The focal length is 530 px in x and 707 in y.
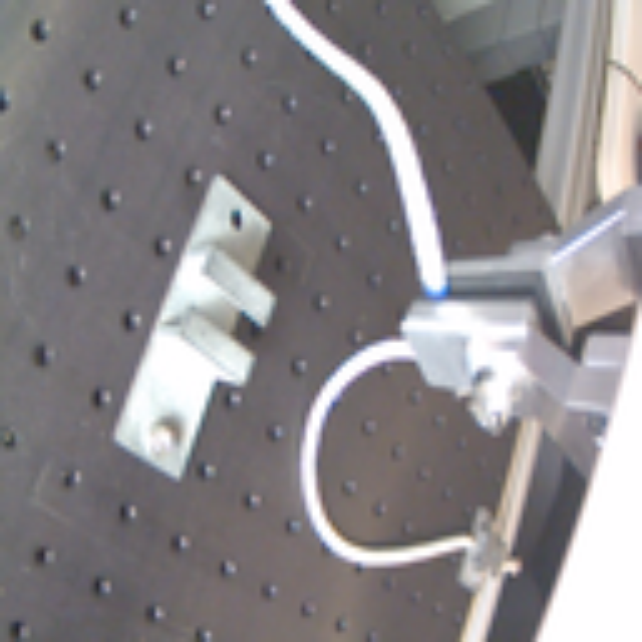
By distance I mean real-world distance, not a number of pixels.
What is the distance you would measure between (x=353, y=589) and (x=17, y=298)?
0.627ft

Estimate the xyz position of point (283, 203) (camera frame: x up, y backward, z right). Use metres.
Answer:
(0.041, -0.234, -0.015)

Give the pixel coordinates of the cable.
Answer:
(408, 157)

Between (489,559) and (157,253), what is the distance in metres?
0.250

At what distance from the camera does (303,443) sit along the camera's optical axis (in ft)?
0.797

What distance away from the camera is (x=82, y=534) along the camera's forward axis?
7.20 inches

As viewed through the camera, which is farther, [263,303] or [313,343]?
[313,343]

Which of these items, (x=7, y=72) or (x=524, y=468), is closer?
(x=7, y=72)

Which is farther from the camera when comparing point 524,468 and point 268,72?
point 524,468

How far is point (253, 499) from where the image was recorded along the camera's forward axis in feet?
0.747

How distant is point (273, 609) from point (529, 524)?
29.8 cm

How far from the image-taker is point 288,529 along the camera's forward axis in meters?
0.246

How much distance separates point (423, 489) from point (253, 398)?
0.121m

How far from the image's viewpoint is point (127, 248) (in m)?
0.192

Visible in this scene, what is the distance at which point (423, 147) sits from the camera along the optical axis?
11.33 inches

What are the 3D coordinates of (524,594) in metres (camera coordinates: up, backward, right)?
(-0.182, -0.435, 0.186)

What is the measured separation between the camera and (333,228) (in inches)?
9.86

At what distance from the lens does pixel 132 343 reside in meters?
0.194
